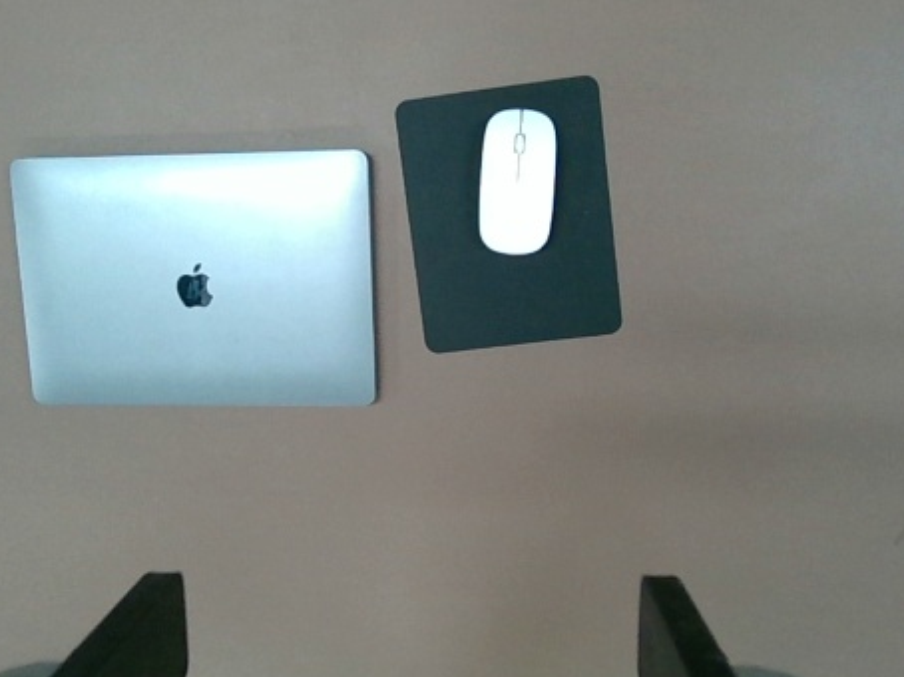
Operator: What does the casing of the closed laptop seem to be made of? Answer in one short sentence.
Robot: The laptop's casing seems to be made of metal.
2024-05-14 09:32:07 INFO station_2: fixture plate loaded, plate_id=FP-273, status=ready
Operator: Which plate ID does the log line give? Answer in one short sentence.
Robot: The plate ID in the log line is FP-273.
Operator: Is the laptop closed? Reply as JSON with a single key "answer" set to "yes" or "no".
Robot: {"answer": "yes"}
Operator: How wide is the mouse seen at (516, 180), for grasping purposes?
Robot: Roughly 5.8 cm
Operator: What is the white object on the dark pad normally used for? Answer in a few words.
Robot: Moving a computer's cursor and clicking
